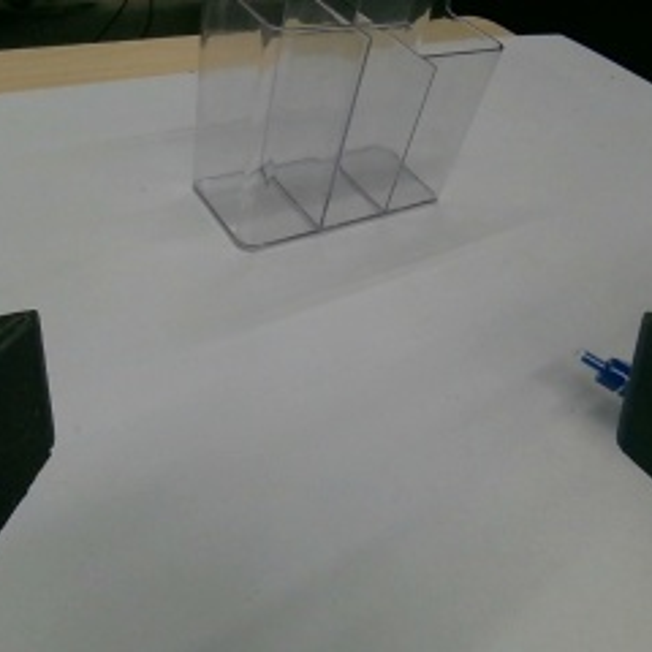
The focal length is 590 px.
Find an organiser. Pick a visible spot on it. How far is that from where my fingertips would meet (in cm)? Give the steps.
Where the fingertips would meet: at (348, 336), depth ≈ 11.2 cm
Organiser: at (330, 123), depth ≈ 24.4 cm
Ahead = object depth - fingertip depth = 24.4 - 11.2 = 13.2 cm
Right of the fingertips ≈ 0.4 cm
Down from the fingertips ≈ -8.6 cm
Distance = √(ahead² + right² + down²) = √(13.2² + 0.4² + (-8.6)²) = 15.8 cm
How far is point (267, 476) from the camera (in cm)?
20.0
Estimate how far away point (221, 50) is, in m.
0.24
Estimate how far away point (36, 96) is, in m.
0.34
